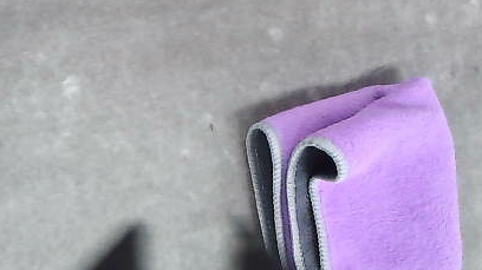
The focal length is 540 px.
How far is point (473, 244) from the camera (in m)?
0.377
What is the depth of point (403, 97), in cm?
32.1
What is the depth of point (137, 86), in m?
0.282
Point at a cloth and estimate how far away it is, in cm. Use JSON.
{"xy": [355, 168], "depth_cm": 28.4}
